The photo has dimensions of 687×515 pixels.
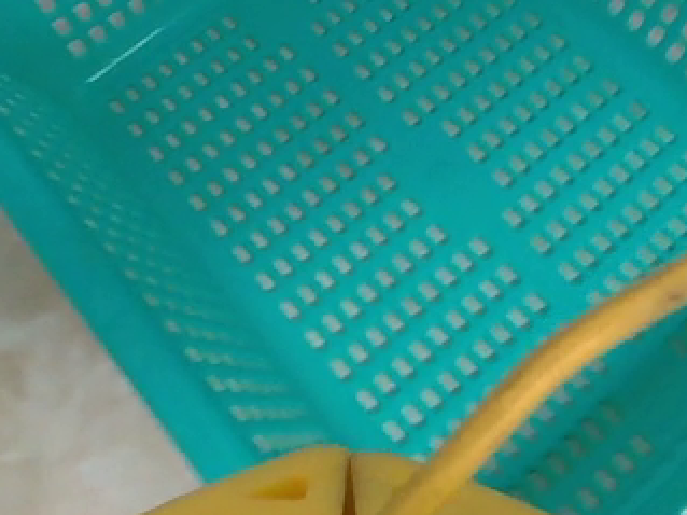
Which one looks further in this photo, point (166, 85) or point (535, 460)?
point (166, 85)

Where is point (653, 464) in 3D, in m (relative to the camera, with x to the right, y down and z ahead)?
(0.109, 0.072, 0.305)

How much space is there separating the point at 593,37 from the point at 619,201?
0.247 ft

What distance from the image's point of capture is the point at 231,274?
0.335 metres

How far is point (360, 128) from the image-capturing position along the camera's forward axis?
35.2cm

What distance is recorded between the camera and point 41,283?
34.4cm

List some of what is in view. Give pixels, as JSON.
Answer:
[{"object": "yellow cable", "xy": [679, 285]}]

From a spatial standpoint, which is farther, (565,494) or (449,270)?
(449,270)

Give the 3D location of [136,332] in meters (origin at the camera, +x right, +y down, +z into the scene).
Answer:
(-0.054, 0.019, 0.225)

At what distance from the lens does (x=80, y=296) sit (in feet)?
0.753

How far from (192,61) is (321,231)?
100 mm

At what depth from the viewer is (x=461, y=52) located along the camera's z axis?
0.360m

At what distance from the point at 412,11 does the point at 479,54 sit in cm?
3.6

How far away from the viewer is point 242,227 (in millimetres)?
342

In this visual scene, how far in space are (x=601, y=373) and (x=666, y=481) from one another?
0.042 metres

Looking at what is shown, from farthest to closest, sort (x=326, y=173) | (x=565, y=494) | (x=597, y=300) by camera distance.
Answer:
(x=326, y=173) > (x=597, y=300) > (x=565, y=494)

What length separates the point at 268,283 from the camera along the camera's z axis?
0.337m

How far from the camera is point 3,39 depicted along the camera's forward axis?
1.035 feet
